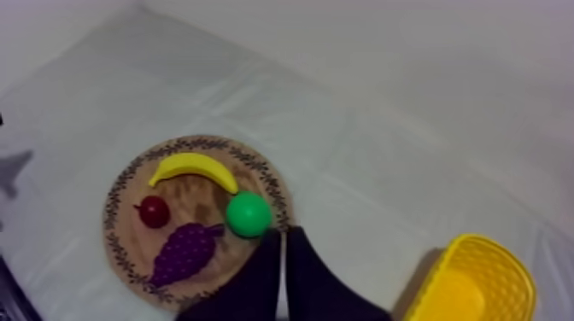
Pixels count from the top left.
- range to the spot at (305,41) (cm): 67.0
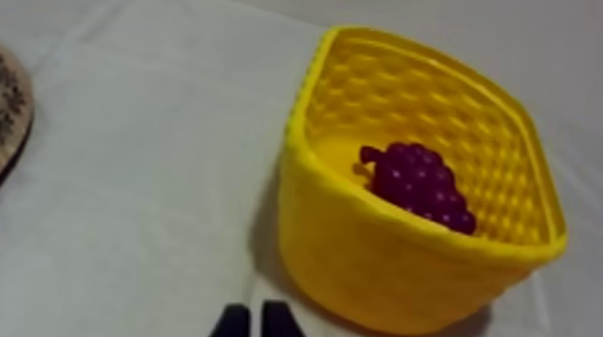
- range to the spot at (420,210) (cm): 36.3
